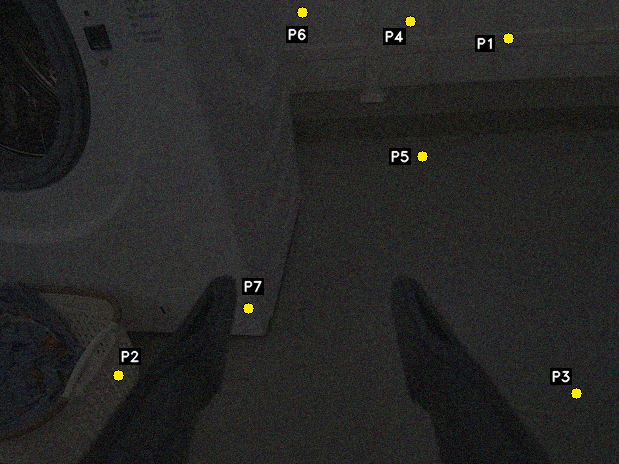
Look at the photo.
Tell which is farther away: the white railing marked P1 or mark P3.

The white railing marked P1.

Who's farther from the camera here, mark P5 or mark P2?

Mark P5.

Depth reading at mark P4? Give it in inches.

45.2 in.

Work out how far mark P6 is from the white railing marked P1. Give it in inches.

23.4 in.

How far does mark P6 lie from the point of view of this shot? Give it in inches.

44.4 in.

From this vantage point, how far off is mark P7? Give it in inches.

22.8 in.

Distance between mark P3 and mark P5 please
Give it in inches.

27.4 in.

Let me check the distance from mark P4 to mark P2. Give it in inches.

46.1 in.

